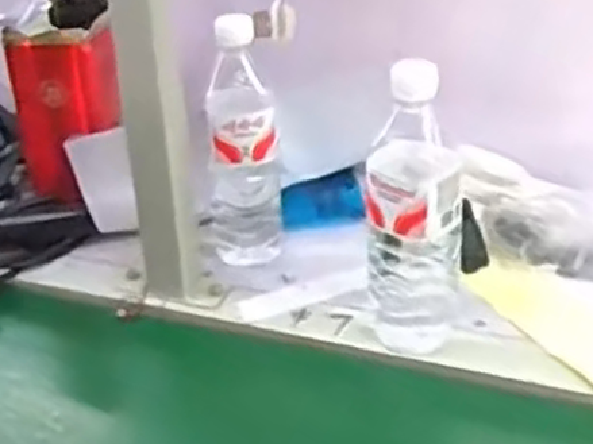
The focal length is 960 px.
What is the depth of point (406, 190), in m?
0.677
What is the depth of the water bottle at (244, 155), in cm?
83.9
